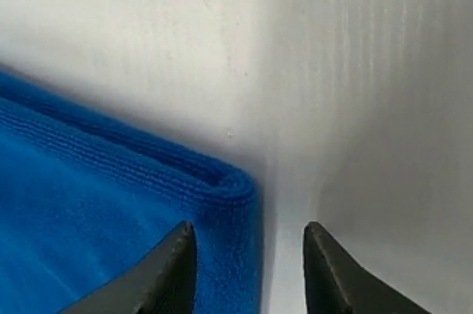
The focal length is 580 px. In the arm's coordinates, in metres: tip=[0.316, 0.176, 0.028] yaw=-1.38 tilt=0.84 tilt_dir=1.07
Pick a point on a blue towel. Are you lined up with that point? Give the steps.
Blue towel: pixel (46, 207)
Spot straight below the gripper: (281, 214)
Offset right in the picture ≈ -0.103 m
Offset up in the picture ≈ -0.026 m
Picture right, in the arm's axes = (cos(yaw), sin(yaw)) = (cos(-1.38), sin(-1.38)) = (0.190, -0.982)
Picture up, in the arm's axes = (-sin(yaw), cos(yaw)) = (0.982, 0.190)
Move = offset right · picture right + offset up · picture up = -0.103 · (0.190, -0.982) + (-0.026) · (0.982, 0.190) = (-0.045, 0.096) m
New position = tip + move = (0.316, 0.176) + (-0.045, 0.096) = (0.271, 0.272) m
Distance to move = √((-0.045)² + 0.096²) = 0.106 m
Lined up (within 0.02 m)? 0.106 ≥ 0.02, so no
